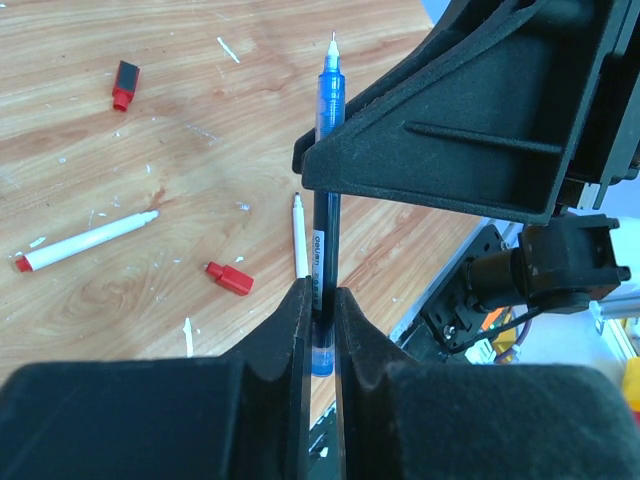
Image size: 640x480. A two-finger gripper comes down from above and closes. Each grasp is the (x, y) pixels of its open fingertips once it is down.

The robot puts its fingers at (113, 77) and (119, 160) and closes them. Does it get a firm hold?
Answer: No

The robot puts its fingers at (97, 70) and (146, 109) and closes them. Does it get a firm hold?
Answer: Yes

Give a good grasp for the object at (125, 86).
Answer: [[96, 80], [148, 100]]

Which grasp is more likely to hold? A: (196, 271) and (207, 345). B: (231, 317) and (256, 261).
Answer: B

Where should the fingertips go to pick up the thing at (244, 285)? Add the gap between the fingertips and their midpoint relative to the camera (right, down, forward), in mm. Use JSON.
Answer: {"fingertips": [[216, 300], [235, 257]], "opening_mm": 36, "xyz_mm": [-72, 25, 283]}

